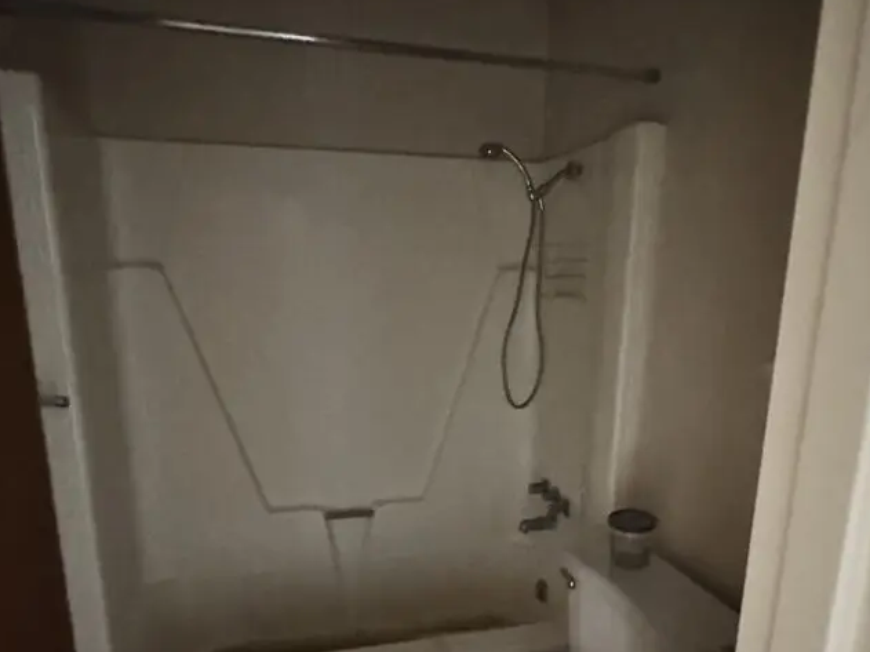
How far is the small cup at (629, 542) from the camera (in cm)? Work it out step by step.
Endpoints: (632, 507), (632, 570)
Real size ≈ 16.9 cm
Size in the image = 570 − 507 = 63 px
Focal length ≈ 670 px
Distance from the camera = focal length × real size / size in the image = 670 × 16.9 / 63 = 179.7 cm
